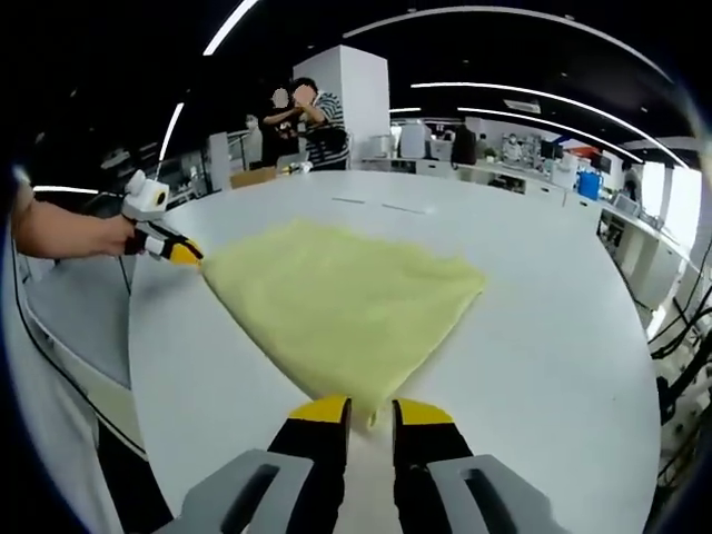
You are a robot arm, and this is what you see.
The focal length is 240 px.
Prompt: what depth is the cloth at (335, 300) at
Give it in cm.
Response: Roughly 22.0 cm.

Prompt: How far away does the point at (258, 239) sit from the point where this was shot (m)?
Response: Roughly 0.375 m.

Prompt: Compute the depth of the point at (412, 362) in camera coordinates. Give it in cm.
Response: Roughly 15.0 cm.

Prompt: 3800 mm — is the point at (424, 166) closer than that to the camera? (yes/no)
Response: Yes.

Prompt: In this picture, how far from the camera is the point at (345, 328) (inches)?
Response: Roughly 7.2 in.

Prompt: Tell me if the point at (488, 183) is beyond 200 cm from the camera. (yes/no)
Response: Yes.

